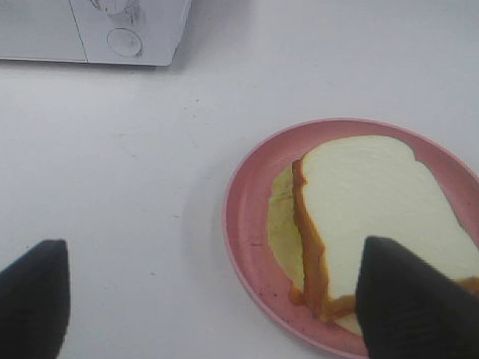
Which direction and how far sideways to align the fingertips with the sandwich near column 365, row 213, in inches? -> Right: 4.4 in
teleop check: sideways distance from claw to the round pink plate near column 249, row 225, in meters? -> Right: 0.034 m
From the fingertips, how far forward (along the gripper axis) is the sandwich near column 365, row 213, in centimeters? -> ~21.6 cm
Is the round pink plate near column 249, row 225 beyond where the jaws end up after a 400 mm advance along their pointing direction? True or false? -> False
